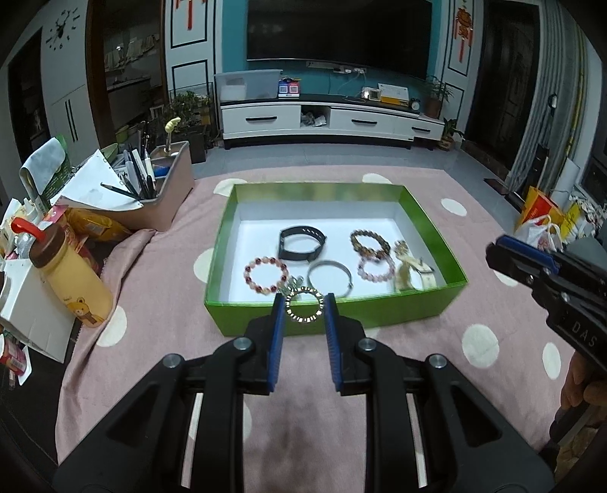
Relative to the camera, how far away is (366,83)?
5.672ft

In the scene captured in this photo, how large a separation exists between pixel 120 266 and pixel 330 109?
5.853 ft

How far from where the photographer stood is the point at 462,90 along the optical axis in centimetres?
175.8

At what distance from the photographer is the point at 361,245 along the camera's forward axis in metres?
0.337

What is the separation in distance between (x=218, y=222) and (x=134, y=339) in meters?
0.234

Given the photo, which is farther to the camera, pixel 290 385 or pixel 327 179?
pixel 327 179

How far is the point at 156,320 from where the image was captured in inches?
9.35

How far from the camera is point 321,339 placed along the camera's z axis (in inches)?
9.51

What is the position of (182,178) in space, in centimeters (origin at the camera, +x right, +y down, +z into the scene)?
(-23.8, -12.2, 40.3)

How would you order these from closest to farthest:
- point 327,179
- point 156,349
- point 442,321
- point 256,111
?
point 156,349 < point 442,321 < point 327,179 < point 256,111

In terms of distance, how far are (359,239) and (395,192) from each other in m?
0.103

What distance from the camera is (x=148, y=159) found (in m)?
0.326

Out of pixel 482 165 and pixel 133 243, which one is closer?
pixel 133 243

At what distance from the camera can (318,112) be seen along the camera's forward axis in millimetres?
1723

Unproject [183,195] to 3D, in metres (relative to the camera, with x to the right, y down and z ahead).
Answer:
(-0.240, -0.090, 0.419)

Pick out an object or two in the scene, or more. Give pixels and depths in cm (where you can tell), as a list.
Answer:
- gold ring bracelet [304,305]
- green box [334,311]: 10.5 cm

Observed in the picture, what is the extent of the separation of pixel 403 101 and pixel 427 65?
50.9 centimetres

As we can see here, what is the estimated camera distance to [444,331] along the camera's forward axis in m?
0.244
